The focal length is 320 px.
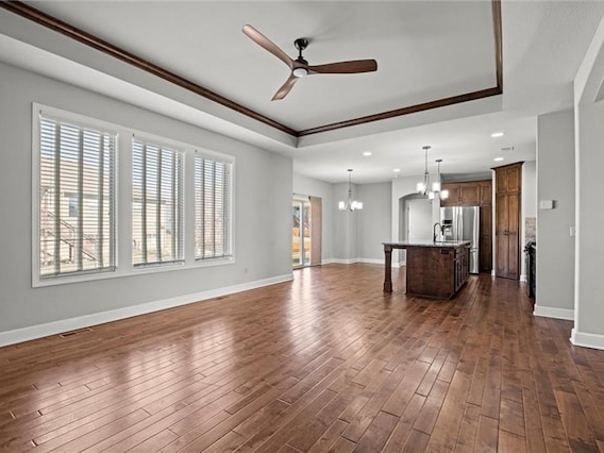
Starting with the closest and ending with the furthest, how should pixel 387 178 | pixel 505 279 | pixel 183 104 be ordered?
1. pixel 183 104
2. pixel 505 279
3. pixel 387 178

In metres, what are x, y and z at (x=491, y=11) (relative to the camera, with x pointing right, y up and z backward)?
(1.67, 1.90, -2.83)

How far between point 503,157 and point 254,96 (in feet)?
19.7

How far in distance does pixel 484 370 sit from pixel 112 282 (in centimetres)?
429

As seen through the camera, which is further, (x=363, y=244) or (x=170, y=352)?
(x=363, y=244)

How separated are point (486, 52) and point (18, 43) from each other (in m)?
4.67

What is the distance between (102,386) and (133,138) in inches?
127

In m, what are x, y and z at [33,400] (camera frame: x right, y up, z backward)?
(-1.90, -1.23, -2.21)

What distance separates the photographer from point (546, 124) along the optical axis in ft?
14.9

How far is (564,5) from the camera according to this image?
7.77 ft

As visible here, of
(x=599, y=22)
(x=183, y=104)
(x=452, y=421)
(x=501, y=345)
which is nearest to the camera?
(x=452, y=421)

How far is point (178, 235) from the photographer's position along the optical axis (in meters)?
5.01

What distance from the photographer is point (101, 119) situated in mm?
3970

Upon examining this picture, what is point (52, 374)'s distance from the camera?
2.60 meters

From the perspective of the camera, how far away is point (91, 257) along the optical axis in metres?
3.92

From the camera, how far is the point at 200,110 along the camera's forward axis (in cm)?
452

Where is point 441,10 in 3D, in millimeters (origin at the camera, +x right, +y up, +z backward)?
(1237, 1921, -2845)

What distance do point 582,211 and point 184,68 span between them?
4.81m

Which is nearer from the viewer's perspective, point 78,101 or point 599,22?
point 599,22

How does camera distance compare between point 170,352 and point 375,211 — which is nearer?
point 170,352

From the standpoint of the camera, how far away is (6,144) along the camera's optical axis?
127 inches

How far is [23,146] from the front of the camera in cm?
333

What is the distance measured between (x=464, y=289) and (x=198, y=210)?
5.34m
